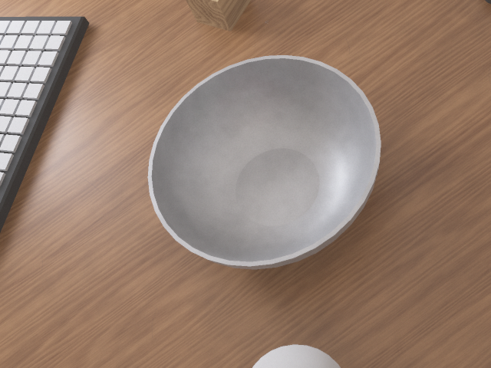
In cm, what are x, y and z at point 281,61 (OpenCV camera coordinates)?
(2.7, -9.2, 46.3)

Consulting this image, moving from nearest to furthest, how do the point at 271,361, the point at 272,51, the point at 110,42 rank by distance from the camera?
the point at 271,361 < the point at 272,51 < the point at 110,42

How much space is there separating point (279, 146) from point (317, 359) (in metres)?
0.188

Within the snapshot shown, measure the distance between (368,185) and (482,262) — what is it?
96mm

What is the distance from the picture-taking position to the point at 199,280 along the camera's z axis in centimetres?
46.1

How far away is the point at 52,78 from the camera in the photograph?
58.4 centimetres

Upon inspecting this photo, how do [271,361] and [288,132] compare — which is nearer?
[271,361]

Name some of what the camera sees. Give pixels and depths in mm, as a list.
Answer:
- bowl (265, 162): 487 mm

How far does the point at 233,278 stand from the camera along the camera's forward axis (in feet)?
1.490

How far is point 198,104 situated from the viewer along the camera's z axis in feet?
1.573

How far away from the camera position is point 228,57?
0.553 meters

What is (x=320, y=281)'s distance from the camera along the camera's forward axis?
434 mm

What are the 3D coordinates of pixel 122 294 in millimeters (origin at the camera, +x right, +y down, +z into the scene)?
(-95, 85, 474)

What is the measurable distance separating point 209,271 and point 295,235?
7.1 centimetres

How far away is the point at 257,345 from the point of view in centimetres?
42.6

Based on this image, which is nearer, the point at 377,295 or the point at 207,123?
the point at 377,295

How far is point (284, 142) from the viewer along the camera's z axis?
0.489 meters

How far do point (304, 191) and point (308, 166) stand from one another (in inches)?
0.83
